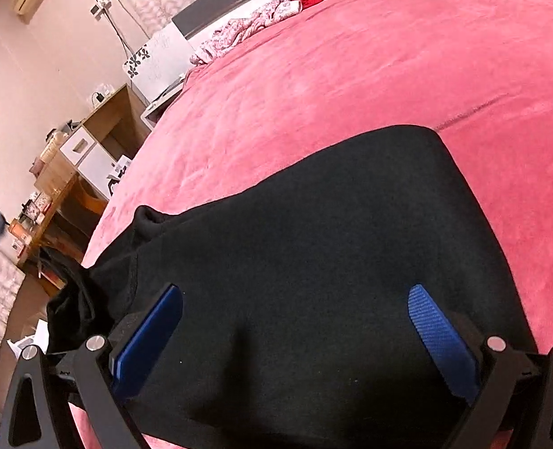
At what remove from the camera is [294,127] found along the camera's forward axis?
28.8cm

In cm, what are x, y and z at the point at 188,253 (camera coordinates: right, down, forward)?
(-6.5, 2.2, 19.6)

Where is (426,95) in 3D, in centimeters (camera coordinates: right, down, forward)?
(13.8, -11.9, 20.8)

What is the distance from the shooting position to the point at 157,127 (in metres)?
0.748

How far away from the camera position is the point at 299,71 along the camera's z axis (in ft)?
1.305

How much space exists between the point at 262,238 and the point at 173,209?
0.659 ft

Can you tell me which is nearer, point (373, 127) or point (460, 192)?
point (460, 192)

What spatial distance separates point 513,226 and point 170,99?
6.125 ft

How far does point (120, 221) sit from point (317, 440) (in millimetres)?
450

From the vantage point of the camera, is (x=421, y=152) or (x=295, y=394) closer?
(x=295, y=394)

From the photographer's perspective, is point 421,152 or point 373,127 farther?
point 373,127

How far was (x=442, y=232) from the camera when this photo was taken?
112mm

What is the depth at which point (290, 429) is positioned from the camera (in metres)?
0.098

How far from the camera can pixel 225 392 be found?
12.5 cm

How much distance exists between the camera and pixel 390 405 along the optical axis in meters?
0.086

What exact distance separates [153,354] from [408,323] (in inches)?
4.04

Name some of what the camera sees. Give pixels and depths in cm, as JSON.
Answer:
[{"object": "pink bedspread", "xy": [473, 66], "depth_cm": 19.5}]

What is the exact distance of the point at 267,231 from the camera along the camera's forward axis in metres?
0.168
